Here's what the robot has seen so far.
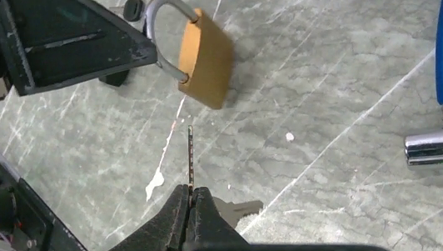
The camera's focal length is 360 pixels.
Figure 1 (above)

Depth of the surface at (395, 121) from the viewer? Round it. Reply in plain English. Around 9 in.
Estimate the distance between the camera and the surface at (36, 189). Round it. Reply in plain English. Approximately 20 in.
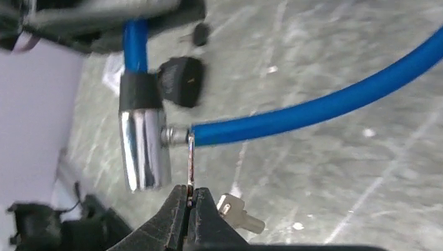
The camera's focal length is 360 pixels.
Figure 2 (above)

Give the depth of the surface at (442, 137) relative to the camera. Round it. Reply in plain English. I'd say 9 in.
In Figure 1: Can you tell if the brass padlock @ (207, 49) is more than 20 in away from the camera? No
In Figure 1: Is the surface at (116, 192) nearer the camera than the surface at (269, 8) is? No
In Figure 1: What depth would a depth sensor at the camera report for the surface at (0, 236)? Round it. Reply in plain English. 21 in, roughly.
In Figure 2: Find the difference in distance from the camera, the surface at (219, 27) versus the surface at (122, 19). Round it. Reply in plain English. Around 9 in deeper.
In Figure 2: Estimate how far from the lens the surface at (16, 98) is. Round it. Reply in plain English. Looks like 27 in.
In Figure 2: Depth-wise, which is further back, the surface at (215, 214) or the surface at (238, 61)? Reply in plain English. The surface at (238, 61) lies farther out.
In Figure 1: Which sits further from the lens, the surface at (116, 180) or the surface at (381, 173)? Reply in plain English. The farther one is the surface at (116, 180).
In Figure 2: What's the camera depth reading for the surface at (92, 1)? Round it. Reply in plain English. Roughly 7 in.
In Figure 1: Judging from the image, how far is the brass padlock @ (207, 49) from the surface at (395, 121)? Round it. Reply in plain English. It comes to 6 in.
